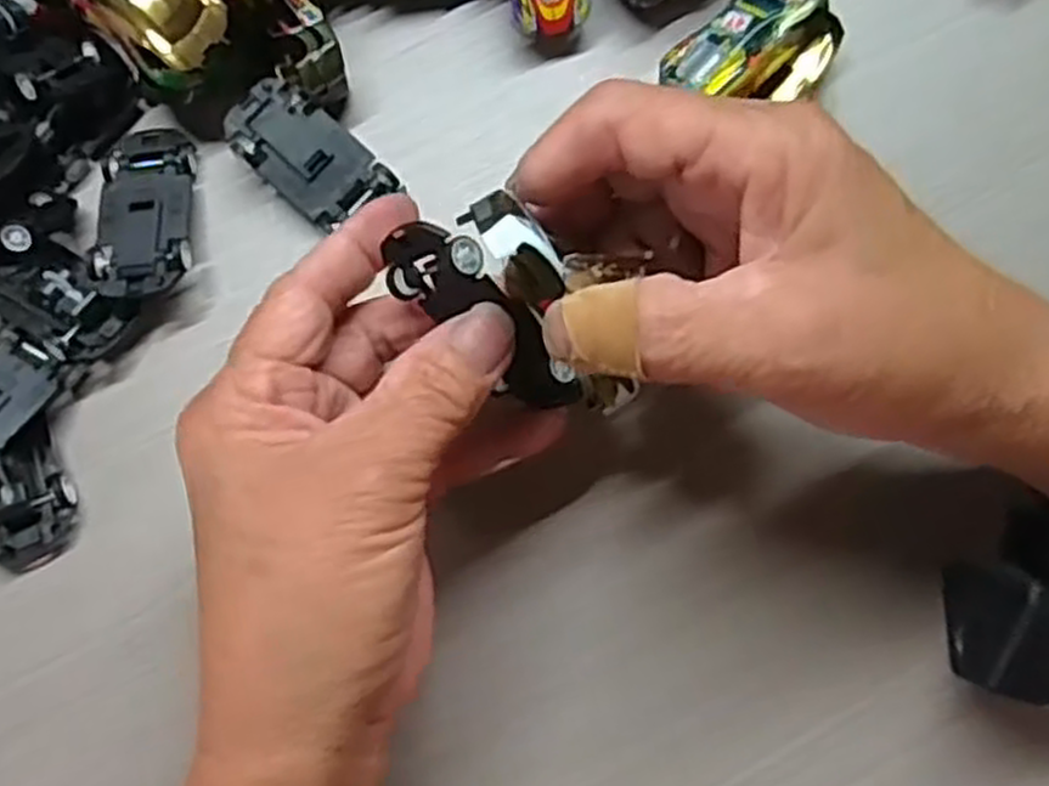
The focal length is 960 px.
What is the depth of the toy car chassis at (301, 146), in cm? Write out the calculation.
Opposite edges: (244, 96), (360, 207)
Real size ≈ 5.3 cm
Size in pixels = sqrt((360 - 244)^2 + (207 - 96)^2) = 161 px
Depth = focal length * real size / size in pixels = 960 * 5.3 / 161 = 31.6 cm
